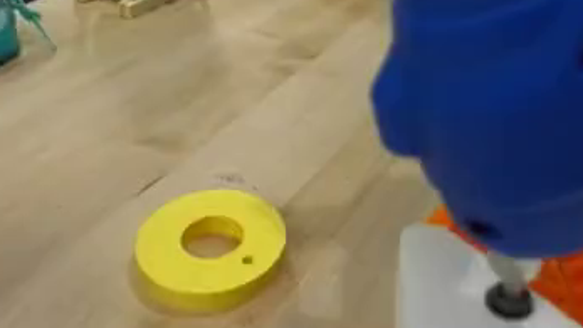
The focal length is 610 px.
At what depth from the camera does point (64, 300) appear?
0.369 metres

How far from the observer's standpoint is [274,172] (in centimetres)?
45.5

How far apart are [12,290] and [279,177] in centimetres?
17.8

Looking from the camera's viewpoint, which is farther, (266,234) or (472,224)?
(266,234)

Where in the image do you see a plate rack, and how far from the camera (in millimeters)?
[138,4], 675 millimeters

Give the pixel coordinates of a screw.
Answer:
(509, 298)

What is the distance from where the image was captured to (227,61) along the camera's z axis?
1.951 feet

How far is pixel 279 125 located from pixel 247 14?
22.3 cm

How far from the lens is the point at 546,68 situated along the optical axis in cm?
8.6

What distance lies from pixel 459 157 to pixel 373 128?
39.5 cm

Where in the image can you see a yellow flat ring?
[214, 244]

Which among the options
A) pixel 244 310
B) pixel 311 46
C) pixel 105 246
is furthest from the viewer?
pixel 311 46

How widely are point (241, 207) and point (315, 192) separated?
2.37 inches

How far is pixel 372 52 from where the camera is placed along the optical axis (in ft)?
1.983

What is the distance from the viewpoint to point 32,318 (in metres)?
0.360

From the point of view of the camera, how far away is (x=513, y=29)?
86 mm

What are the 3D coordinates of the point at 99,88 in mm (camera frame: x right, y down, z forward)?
(-164, -66, 557)

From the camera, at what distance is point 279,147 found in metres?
0.481

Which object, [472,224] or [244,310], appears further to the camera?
[244,310]

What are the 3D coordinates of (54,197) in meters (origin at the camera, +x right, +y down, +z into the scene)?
(-0.158, 0.022, 0.440)
